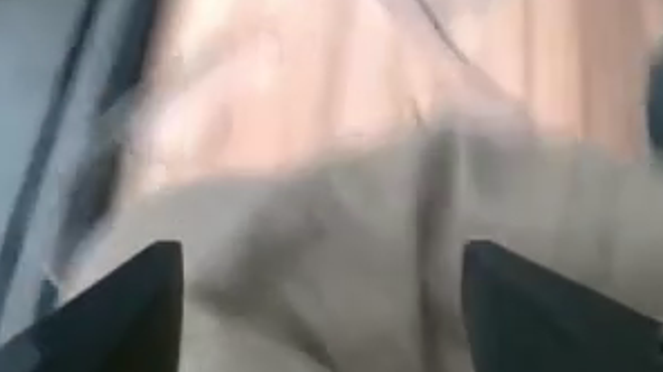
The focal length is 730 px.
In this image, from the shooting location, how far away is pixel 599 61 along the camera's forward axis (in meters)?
0.323

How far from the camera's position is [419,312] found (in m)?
0.183

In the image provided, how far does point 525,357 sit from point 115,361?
0.157 ft

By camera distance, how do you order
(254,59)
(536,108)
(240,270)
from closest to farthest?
1. (240,270)
2. (536,108)
3. (254,59)

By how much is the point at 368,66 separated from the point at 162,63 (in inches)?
5.38

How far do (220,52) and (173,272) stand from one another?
0.335m

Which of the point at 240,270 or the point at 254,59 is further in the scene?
the point at 254,59

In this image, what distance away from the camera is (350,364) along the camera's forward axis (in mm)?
181

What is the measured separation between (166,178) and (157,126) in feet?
0.120

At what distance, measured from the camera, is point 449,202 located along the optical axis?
0.587 ft

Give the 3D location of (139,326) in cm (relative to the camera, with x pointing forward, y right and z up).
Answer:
(8.0, -2.1, -1.6)

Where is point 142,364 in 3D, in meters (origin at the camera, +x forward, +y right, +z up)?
(0.081, -0.022, -0.020)

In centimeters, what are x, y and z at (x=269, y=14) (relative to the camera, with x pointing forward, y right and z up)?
(41.4, -3.6, 9.9)

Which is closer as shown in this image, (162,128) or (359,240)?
(359,240)

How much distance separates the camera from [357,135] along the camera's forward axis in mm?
355

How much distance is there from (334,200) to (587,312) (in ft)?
0.338

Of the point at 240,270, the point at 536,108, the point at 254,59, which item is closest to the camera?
the point at 240,270

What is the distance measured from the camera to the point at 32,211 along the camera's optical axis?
1.656 meters

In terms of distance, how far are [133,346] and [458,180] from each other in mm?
115

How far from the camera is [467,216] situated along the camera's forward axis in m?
0.179

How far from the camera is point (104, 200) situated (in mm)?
400

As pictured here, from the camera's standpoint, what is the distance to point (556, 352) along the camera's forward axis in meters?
0.082
